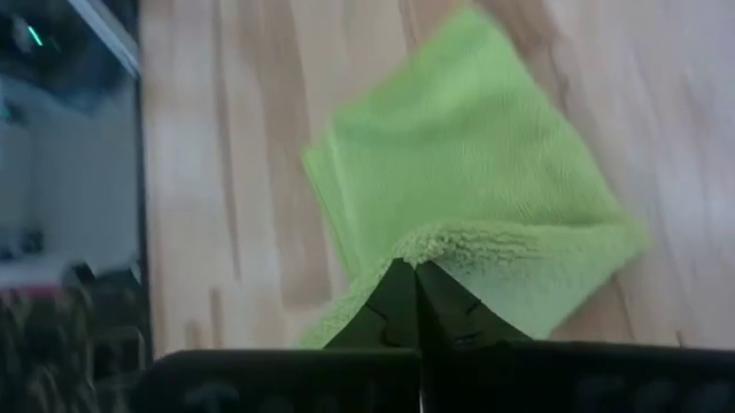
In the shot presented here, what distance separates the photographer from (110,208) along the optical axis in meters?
0.428

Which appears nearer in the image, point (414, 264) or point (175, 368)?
point (175, 368)

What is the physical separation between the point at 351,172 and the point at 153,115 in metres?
0.283

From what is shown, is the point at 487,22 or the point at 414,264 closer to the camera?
the point at 414,264

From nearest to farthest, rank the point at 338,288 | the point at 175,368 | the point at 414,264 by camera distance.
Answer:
the point at 175,368 → the point at 414,264 → the point at 338,288

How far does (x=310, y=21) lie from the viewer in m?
0.287

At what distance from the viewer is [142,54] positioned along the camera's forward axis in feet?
1.402

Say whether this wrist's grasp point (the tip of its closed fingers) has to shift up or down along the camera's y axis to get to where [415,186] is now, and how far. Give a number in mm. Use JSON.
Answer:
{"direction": "up", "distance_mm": 32}

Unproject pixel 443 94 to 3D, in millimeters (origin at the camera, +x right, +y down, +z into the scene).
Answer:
(43, -66, 215)

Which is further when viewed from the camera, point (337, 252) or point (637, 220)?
point (337, 252)

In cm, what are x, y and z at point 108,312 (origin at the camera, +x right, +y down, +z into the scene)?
(-24.5, 9.7, 34.8)

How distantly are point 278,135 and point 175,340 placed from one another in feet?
0.710

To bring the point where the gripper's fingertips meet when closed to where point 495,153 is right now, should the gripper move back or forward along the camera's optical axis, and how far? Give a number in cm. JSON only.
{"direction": "forward", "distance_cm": 8.8}

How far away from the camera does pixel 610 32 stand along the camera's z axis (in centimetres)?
17.8

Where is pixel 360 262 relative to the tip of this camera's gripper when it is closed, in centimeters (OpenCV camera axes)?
(-1.6, 1.5, 12.9)

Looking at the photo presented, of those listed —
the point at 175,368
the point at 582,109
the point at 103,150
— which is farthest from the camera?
the point at 103,150

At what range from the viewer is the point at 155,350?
362 mm

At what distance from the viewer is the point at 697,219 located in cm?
15.6

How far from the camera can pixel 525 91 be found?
0.191 metres

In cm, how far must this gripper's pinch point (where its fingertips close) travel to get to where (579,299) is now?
10.1

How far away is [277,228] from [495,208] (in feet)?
0.541

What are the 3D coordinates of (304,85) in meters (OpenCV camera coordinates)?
(-0.049, -0.095, 0.285)

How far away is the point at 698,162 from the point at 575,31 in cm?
8.4

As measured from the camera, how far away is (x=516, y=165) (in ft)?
0.628

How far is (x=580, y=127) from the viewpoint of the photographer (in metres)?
0.182

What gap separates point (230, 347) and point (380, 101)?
0.746 feet

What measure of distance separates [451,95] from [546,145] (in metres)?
0.059
